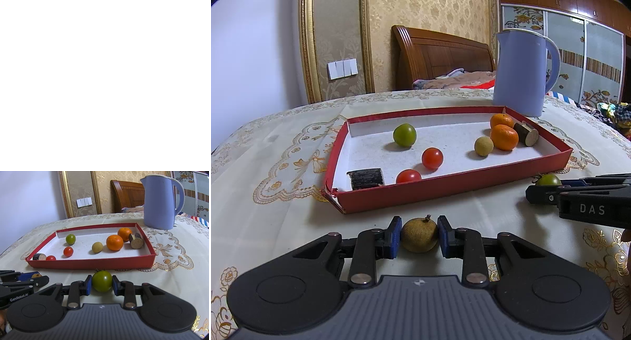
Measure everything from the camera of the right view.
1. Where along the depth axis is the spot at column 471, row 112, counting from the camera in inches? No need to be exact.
14 inches
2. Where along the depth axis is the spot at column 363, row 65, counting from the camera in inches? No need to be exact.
37 inches
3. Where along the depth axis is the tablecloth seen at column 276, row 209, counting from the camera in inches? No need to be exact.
7 inches
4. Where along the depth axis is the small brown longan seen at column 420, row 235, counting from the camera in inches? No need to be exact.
5 inches
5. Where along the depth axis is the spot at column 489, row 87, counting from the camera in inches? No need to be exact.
53 inches
